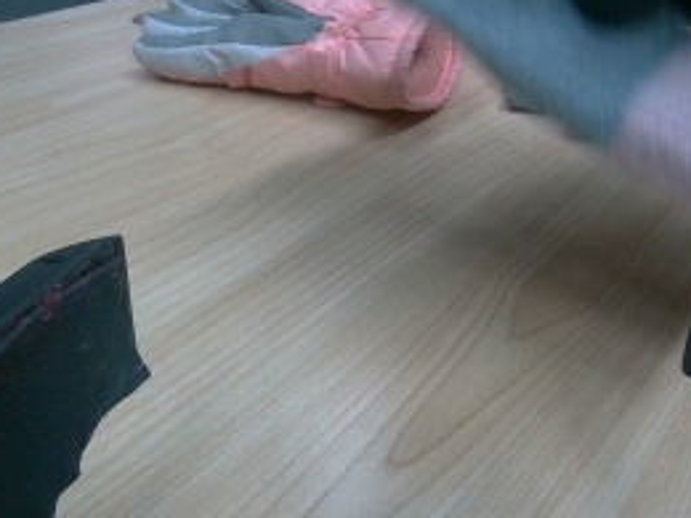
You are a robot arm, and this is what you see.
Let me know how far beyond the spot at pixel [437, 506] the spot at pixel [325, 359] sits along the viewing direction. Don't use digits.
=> Four centimetres
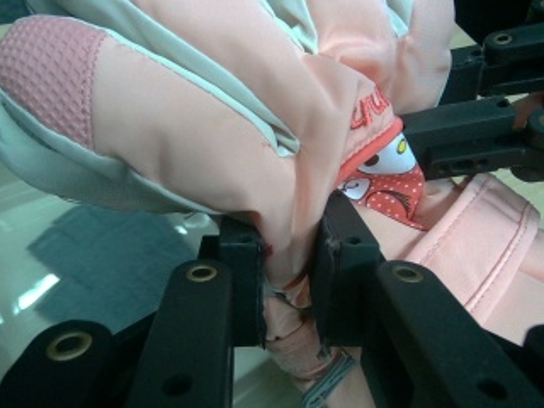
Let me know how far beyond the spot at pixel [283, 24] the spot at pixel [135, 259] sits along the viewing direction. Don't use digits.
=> Twenty-one centimetres
